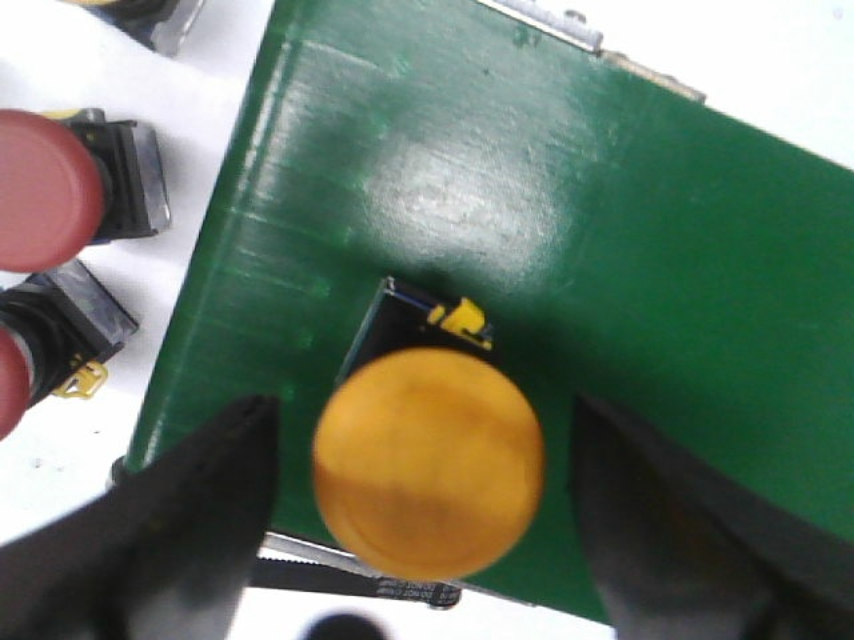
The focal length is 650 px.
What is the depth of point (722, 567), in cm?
7.7
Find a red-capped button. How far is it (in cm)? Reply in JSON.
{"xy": [51, 192], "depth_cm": 15.6}
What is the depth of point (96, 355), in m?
0.205
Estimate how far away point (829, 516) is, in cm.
20.4
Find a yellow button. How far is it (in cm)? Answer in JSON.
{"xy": [431, 459], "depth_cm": 11.0}
